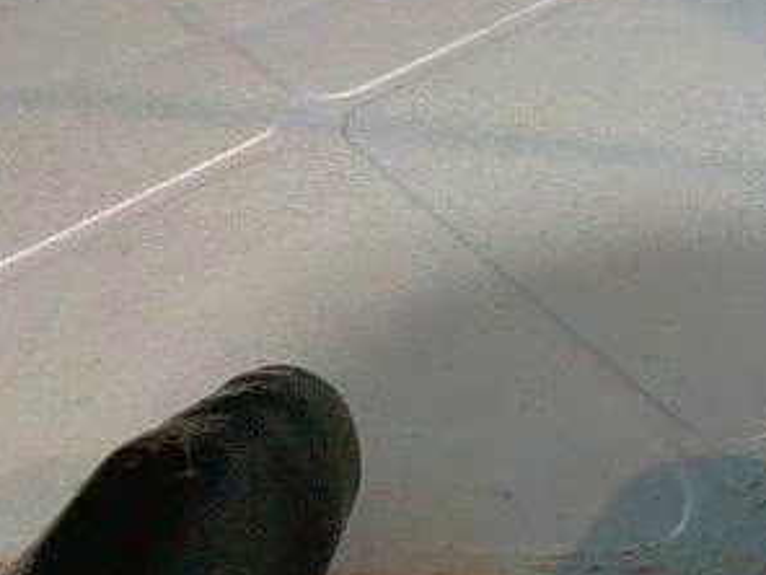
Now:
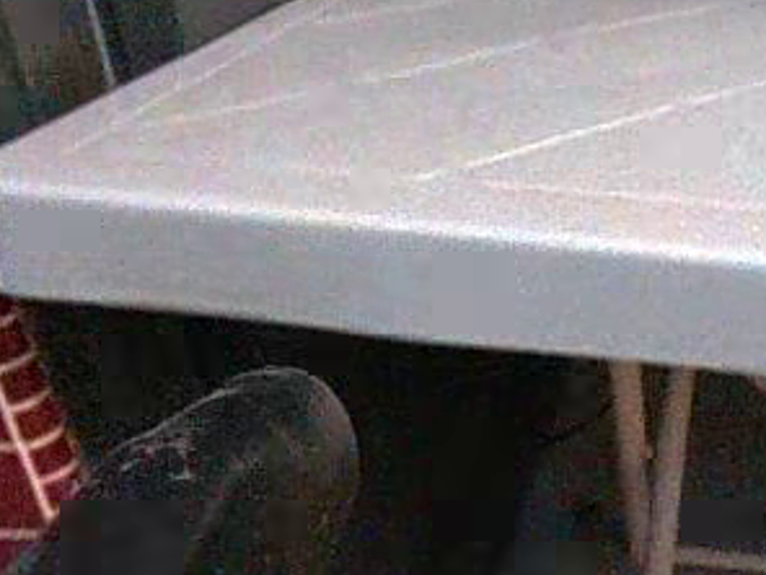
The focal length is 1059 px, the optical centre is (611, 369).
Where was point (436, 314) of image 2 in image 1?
out of view
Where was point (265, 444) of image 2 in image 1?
on the gripper
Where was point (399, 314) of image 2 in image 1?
out of view
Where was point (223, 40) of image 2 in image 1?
out of view
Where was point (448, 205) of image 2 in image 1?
out of view
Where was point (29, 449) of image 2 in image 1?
out of view
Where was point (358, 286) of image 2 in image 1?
out of view
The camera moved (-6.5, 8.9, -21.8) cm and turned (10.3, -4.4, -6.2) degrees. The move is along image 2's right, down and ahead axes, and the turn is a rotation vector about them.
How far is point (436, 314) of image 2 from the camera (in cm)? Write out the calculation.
Match in image 1: out of view, so can't triangulate
Estimated depth ~ 32.6 cm
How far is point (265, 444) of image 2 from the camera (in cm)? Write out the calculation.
Match in image 1: it moves with the camera, so can't triangulate
Estimated depth ~ 8.4 cm
